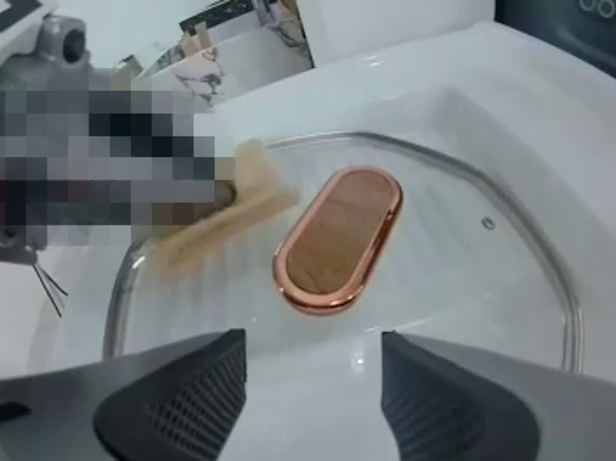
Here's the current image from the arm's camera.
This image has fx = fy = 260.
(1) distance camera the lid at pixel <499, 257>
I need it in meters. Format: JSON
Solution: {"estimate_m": 0.166}
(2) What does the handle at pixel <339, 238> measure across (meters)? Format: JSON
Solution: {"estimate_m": 0.035}
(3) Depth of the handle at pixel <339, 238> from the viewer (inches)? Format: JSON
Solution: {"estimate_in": 4.1}
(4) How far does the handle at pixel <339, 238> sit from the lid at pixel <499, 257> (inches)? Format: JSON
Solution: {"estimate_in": 5.6}
